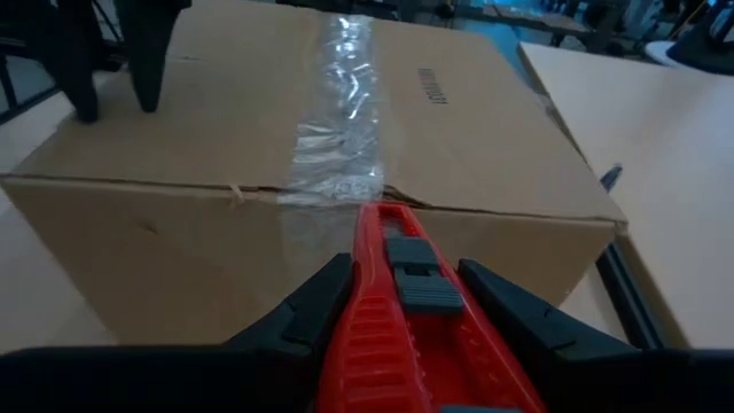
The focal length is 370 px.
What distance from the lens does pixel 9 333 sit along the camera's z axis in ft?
0.905

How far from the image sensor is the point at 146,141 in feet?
0.578

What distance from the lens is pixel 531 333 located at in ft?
0.211

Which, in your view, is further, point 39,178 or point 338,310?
point 39,178

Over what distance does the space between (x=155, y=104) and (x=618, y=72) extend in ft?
3.137

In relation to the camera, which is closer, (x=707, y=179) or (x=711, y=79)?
(x=707, y=179)

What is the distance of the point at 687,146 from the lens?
619 millimetres

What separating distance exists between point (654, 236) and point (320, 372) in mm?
519

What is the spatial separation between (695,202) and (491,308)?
0.601m

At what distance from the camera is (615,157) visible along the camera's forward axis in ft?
1.859

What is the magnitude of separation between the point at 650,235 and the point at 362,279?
0.495 m

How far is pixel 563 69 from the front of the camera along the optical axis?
0.802m

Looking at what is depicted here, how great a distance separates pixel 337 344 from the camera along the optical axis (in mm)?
65

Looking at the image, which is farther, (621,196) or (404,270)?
(621,196)

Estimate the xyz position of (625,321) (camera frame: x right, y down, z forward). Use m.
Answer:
(0.243, 0.109, 0.351)

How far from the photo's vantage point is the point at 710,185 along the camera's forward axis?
54.4 centimetres

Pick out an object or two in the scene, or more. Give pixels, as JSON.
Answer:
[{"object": "cutter", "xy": [395, 310]}, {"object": "tape strip", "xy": [333, 126]}]

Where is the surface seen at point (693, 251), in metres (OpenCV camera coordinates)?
(0.381, 0.052, 0.434)
